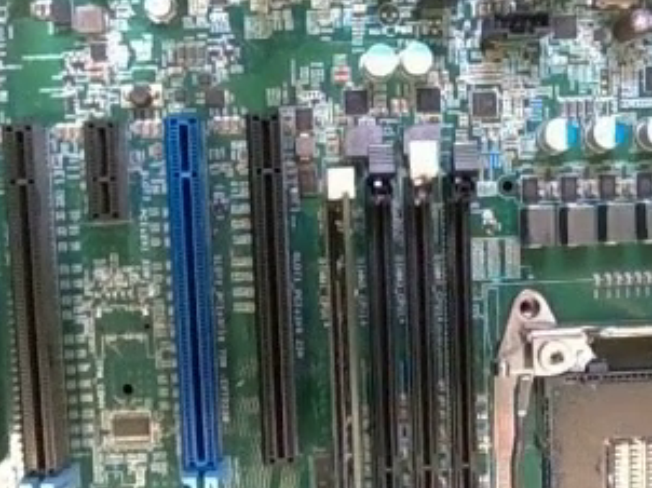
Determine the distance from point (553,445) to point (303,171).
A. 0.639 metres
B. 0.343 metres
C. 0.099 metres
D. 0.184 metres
C
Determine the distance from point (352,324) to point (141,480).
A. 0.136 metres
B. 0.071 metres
B
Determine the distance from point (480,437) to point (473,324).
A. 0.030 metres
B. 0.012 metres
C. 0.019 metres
A
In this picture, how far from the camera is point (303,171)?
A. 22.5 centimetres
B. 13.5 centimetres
A
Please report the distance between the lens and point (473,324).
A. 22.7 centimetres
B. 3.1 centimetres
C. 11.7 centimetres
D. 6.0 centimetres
A
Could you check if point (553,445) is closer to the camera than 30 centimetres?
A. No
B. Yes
B
